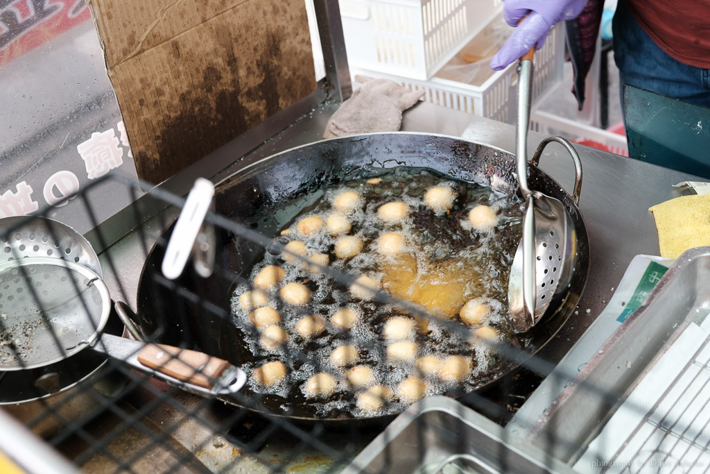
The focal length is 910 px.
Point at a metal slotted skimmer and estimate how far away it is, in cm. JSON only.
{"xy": [539, 225], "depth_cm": 109.6}
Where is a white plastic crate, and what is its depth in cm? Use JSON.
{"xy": [494, 88], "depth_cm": 169.6}
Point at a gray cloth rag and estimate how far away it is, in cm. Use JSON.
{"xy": [372, 109], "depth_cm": 145.7}
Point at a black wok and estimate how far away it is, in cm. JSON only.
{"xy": [279, 207], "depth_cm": 132.0}
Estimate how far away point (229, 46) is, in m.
1.309
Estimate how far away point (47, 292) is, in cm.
108.1
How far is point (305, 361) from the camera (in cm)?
111.7
